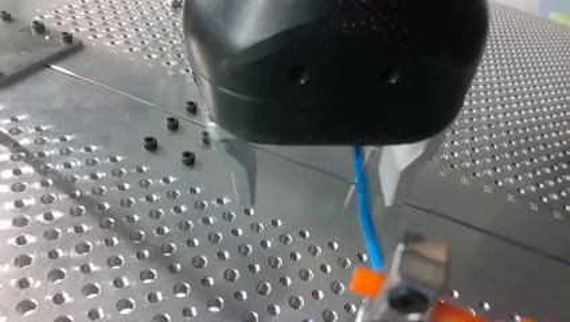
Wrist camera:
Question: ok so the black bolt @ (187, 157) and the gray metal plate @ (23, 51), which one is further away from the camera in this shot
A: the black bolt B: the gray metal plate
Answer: B

